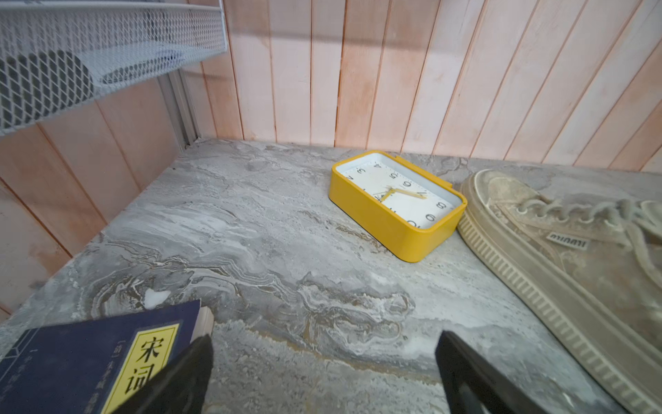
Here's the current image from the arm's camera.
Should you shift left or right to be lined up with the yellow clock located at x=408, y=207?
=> right
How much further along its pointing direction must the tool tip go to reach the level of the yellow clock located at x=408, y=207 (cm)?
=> 16.9 centimetres
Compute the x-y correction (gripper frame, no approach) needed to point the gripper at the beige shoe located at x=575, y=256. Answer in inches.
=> 7.9 inches right / 1.0 inches down
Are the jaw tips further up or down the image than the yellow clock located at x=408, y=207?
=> down
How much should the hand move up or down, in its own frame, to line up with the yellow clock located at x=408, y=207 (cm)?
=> 2.4 centimetres down
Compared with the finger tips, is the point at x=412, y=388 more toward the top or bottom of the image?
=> bottom
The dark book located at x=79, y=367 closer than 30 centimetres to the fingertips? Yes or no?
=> yes
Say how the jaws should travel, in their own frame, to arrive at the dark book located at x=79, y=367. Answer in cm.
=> 16.0 centimetres left / 6.5 centimetres down / 2.9 centimetres forward
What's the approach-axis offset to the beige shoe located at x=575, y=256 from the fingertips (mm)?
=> 87 millimetres
